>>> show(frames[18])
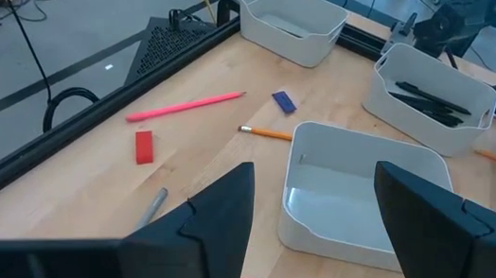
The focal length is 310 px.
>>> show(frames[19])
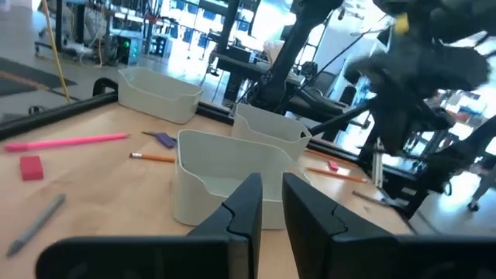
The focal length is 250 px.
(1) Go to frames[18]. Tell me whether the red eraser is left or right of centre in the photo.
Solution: left
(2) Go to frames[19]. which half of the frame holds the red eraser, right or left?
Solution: left
